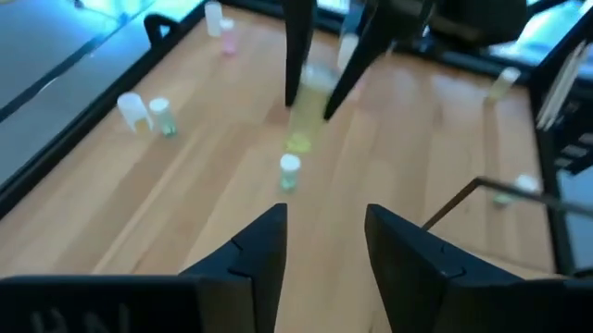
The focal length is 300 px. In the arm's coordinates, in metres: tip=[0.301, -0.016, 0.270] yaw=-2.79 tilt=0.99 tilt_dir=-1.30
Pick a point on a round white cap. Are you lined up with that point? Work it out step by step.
Round white cap: pixel (289, 161)
Going straight down, the gripper lands: below the picture
Offset right in the picture ≈ 0.002 m
Offset up in the picture ≈ 0.195 m
Picture right, in the arm's axes = (cos(yaw), sin(yaw)) = (cos(-2.79), sin(-2.79)) = (-0.939, -0.344)
Picture up, in the arm's axes = (-sin(yaw), cos(yaw)) = (0.344, -0.939)
Move = offset right × picture right + offset up × picture up = 0.002 × (-0.939, -0.344) + 0.195 × (0.344, -0.939) = (0.065, -0.184) m
Goal = tip + move = (0.301, -0.016) + (0.065, -0.184) = (0.366, -0.200) m
Length of the move = √(0.065² + (-0.184)²) = 0.195 m
Lined up (within 0.02 m)? 0.195 ≥ 0.02, so no
